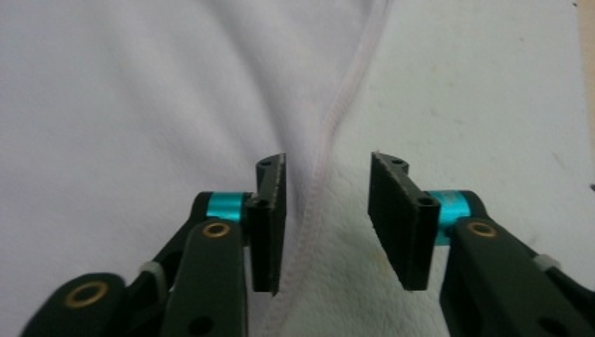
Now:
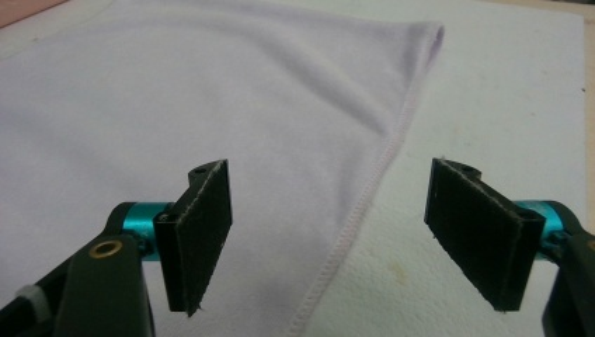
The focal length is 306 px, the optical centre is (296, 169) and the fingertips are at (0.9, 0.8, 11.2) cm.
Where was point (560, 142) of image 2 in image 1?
[554, 72]
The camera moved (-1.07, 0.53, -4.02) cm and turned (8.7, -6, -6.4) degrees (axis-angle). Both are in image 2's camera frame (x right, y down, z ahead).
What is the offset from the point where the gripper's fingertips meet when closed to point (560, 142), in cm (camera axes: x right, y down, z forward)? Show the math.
Same point in image 1: (554, 72)
Lens distortion: small
With the camera's turn undone = (554, 72) rotated by (-8.7, 6, 6.4) degrees = (613, 147)
Shift in x = 613 - 560 = 53 px
Pixels from centre = 613 - 296 = 317 px
Depth = (focal length * move right - pixels from centre * move ahead) / shift = (306 * (-1.07) - 317 * (-4.02)) / 53 = (-327.42 - (-1274.34)) / 53 = 946.92 / 53 = 17.9 cm
Right of the camera ≈ 15.7 cm
Down from the camera ≈ -1.6 cm
From the fingertips = (right, down, depth) - fingertips = (15.7, -1.6, 17.9) - (0.9, 0.8, 11.2) = (14.8, -2.4, 6.7) cm
Between the fingers? no
